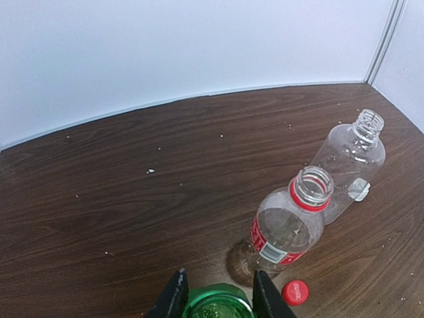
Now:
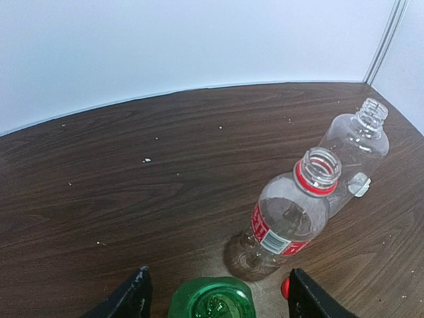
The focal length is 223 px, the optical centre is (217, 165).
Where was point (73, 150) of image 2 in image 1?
[78, 162]
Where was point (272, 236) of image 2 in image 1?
[269, 247]
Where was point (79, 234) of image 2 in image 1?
[87, 244]
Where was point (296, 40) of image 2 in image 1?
[295, 43]
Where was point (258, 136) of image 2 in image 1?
[258, 143]
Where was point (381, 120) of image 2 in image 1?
[377, 131]
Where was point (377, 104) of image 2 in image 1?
[374, 114]
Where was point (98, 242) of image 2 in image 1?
[106, 252]
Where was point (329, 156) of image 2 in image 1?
[322, 174]
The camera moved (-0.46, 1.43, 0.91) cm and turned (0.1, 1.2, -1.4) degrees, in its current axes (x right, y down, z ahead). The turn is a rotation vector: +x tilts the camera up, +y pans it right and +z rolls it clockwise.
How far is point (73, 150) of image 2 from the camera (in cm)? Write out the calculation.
In image 1: (78, 162)
Lens distortion: too large to triangulate
Depth ≈ 32.5 cm
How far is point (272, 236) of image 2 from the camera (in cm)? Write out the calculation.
In image 1: (269, 247)
Lens distortion: too large to triangulate
Depth ≈ 16.4 cm
